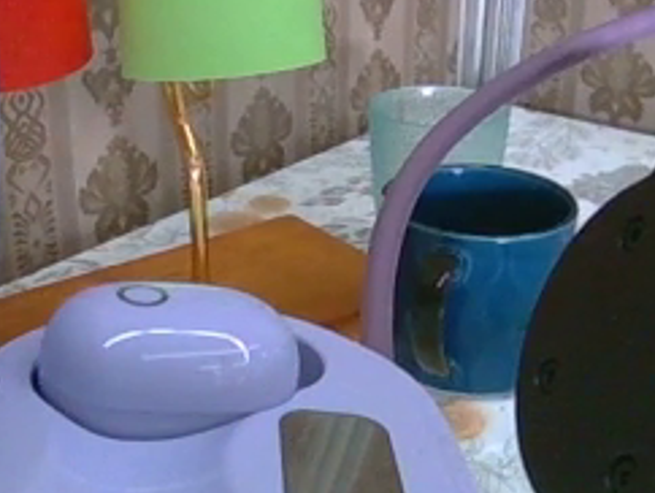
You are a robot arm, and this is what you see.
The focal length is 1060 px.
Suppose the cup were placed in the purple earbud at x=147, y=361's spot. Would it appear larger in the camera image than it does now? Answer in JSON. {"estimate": "yes"}
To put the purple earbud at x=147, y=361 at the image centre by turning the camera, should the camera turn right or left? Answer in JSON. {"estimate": "left"}
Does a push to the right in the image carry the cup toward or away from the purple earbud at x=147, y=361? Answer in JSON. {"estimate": "away from"}
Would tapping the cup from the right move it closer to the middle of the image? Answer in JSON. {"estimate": "yes"}
